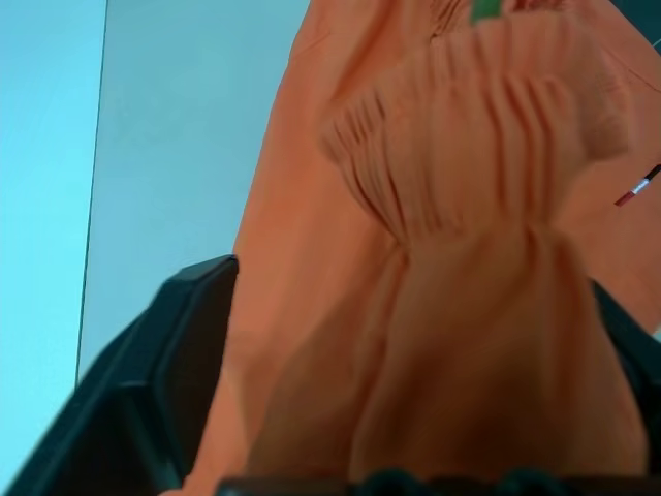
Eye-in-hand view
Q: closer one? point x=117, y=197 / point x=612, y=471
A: point x=612, y=471
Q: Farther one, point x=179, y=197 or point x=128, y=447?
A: point x=179, y=197
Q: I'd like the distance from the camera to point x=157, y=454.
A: roughly 2.7 in
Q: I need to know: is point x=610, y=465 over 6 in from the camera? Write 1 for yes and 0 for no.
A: 0
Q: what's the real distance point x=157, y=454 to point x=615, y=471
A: roughly 3.0 in
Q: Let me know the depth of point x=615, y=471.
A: roughly 2.6 in
